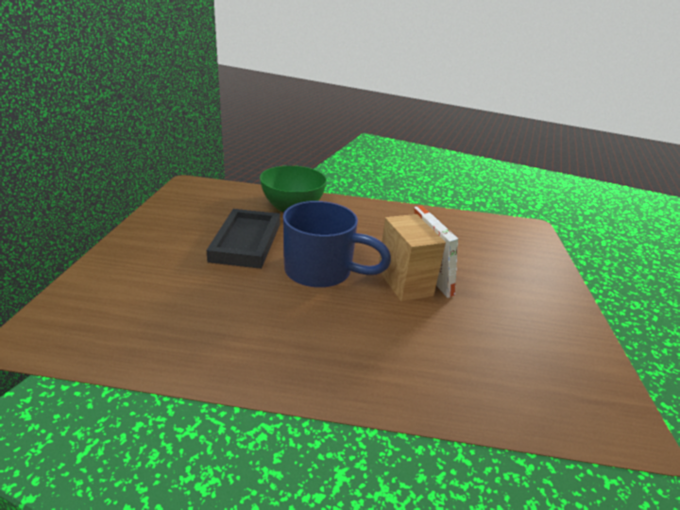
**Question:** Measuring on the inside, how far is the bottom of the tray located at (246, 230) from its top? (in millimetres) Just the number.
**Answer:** 8

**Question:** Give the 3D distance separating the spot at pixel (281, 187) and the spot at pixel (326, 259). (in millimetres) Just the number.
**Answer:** 226

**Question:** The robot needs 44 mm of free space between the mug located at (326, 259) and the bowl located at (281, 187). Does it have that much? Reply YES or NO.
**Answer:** YES

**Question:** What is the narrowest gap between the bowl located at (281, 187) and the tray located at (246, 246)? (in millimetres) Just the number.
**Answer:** 18

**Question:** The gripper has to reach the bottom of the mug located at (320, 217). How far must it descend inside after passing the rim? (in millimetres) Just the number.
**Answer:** 59

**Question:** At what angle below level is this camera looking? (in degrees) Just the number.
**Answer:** 32

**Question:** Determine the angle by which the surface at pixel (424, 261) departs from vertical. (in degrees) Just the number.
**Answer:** 0

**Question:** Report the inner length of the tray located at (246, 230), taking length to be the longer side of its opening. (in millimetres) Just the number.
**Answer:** 86

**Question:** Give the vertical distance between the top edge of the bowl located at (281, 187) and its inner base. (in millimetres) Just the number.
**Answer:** 36

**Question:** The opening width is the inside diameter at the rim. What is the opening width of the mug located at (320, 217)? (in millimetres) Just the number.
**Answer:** 73

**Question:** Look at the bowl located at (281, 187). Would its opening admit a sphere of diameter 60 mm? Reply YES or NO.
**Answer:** YES

